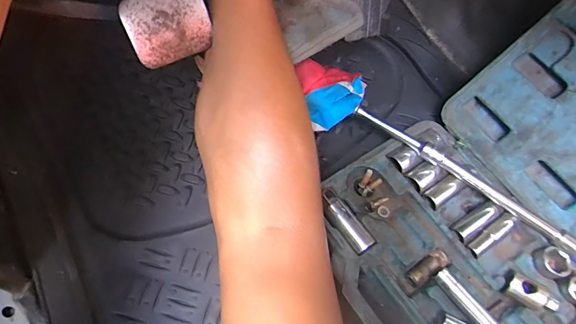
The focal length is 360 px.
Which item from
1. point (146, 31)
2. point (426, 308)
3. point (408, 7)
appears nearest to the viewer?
point (146, 31)

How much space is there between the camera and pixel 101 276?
12.50 inches

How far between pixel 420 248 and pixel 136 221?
26.4 centimetres

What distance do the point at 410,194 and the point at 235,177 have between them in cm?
18.4

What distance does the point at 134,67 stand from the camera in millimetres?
383

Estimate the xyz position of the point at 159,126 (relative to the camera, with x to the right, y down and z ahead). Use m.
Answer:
(-0.136, -0.037, 0.384)

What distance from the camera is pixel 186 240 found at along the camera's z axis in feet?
1.14

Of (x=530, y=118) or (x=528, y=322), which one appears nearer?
(x=528, y=322)

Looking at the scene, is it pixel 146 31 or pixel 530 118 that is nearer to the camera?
pixel 146 31

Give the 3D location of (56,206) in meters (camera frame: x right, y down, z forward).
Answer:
(-0.209, 0.040, 0.329)

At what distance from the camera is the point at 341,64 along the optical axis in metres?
0.45

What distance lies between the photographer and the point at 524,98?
342mm

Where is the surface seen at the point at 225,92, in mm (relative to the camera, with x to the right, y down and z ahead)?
(-44, -49, 255)

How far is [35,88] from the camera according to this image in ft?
1.11

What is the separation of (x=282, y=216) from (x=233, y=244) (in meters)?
0.04

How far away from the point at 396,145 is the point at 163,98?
25.0 cm

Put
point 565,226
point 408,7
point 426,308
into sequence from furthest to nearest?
point 408,7 → point 565,226 → point 426,308

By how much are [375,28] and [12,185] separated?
367 mm

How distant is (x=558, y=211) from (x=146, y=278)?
38.6cm

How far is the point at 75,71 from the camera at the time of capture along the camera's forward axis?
35.9 centimetres

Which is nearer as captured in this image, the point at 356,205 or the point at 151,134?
the point at 356,205

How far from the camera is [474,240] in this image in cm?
33.1

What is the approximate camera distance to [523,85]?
1.128 feet
